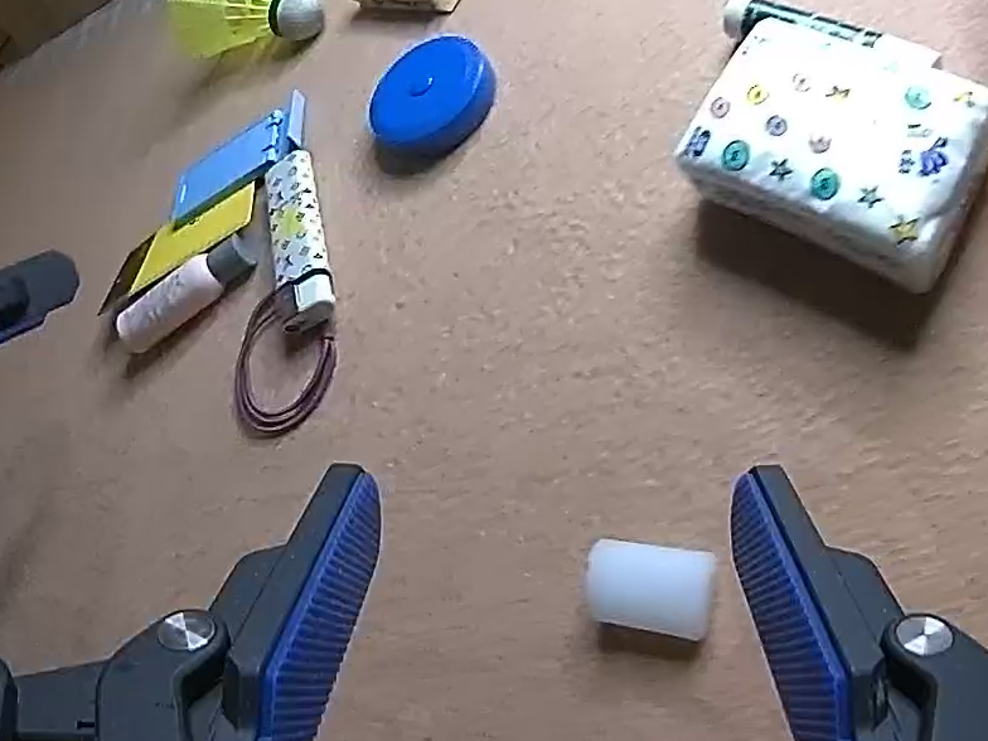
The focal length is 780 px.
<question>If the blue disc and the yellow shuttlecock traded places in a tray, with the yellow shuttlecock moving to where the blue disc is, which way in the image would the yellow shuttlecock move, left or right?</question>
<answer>right</answer>
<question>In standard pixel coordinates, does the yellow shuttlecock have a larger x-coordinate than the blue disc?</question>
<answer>no</answer>
